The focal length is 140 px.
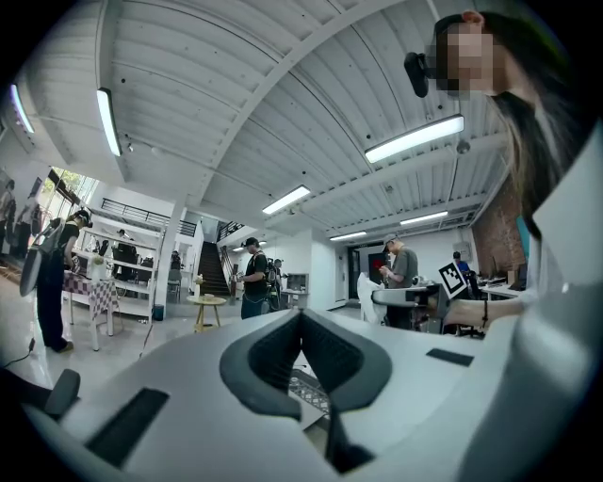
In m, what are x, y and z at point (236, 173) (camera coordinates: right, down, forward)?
(-1.138, -1.200, 2.305)

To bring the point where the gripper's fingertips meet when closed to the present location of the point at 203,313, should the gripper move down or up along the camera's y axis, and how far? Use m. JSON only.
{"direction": "down", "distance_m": 0.991}

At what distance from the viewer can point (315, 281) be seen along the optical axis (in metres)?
4.235

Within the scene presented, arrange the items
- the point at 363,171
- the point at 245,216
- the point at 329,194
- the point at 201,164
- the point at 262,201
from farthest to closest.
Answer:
the point at 245,216, the point at 262,201, the point at 329,194, the point at 363,171, the point at 201,164

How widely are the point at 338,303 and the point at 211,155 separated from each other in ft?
18.484

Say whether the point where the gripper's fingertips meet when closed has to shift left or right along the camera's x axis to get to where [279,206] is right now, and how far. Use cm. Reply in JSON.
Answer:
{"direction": "left", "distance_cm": 39.7}

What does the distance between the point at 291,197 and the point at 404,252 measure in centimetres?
181.1

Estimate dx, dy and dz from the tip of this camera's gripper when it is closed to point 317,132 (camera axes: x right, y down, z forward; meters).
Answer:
(0.210, -1.445, 1.456)

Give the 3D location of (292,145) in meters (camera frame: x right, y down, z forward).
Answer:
(-0.106, -1.336, 1.784)

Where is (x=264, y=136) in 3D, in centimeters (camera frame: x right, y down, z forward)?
(-47.9, -139.6, 162.4)

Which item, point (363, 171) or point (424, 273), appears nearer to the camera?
point (363, 171)

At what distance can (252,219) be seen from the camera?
4.008m

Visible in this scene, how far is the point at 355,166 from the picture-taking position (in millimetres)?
2083

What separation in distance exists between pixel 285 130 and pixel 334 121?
0.632 meters

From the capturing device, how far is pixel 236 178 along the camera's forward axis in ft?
7.958

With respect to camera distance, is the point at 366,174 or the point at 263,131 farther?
the point at 366,174

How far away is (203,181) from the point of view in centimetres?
229.2

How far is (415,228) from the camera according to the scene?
13.876 feet

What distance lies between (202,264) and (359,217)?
567.7cm

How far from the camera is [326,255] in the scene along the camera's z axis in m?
4.804

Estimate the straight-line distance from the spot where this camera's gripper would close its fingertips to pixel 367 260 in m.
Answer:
6.183

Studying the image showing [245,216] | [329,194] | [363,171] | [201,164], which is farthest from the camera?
[245,216]

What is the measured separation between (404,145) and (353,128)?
65.5 cm

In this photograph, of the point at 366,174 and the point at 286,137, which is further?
the point at 366,174

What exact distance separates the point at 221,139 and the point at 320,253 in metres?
3.950

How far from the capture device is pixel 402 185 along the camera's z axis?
2390mm

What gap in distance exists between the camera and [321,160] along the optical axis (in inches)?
79.98
